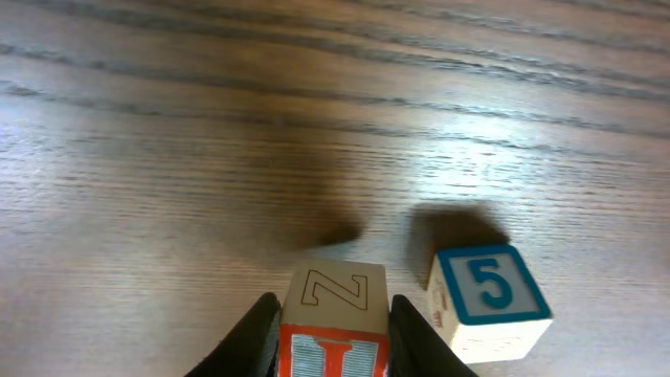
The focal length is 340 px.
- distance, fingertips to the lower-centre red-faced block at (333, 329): 13 mm
